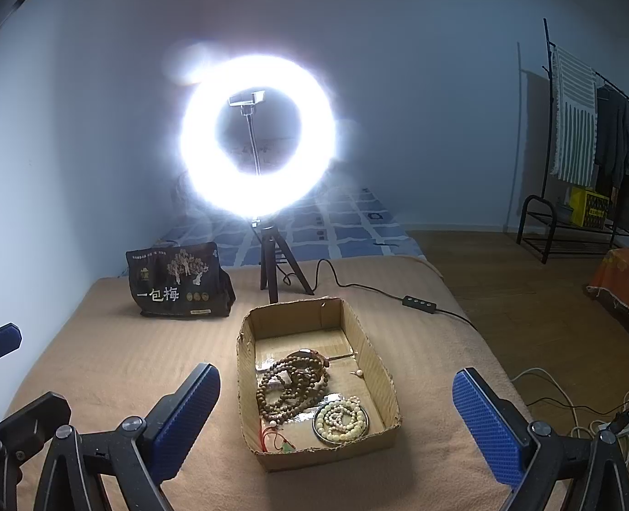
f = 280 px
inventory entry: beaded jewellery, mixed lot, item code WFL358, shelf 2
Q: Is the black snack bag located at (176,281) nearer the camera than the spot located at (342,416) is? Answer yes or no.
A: no
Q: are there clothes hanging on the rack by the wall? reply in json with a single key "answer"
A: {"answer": "yes"}
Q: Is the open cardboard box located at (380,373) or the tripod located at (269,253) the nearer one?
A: open cardboard box
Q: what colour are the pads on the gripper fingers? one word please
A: blue
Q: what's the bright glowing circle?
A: it's a ring light.
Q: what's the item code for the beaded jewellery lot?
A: the item code is WFL358.
